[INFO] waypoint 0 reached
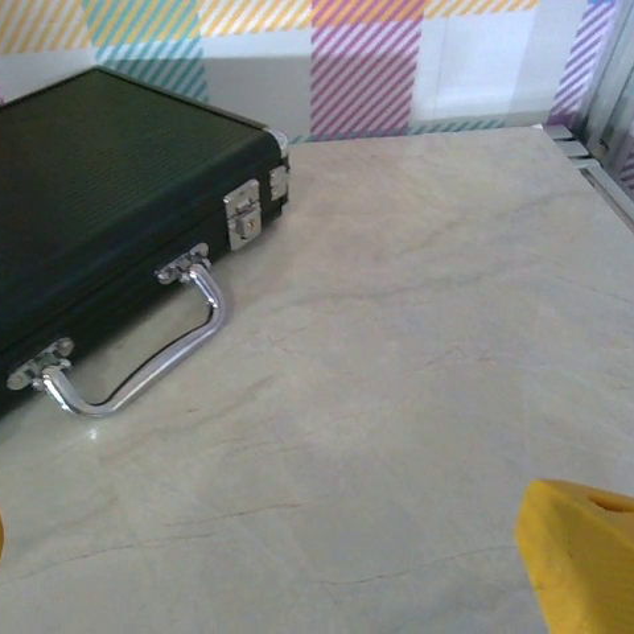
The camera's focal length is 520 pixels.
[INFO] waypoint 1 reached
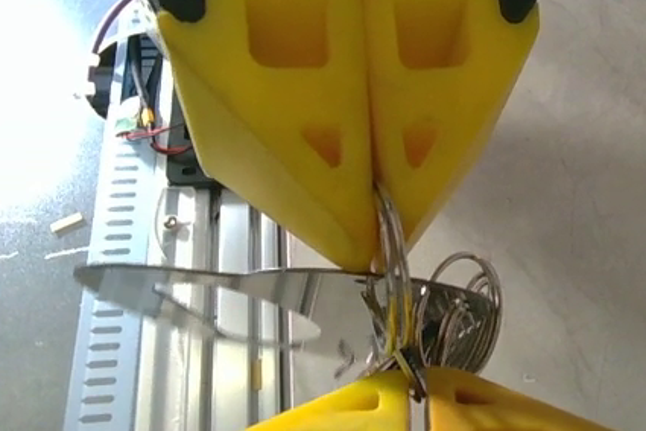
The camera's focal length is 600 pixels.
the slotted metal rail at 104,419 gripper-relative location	8 inches left, 9 inches down, 8 inches forward.
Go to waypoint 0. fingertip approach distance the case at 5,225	8 inches.
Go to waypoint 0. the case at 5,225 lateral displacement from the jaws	5 inches left.
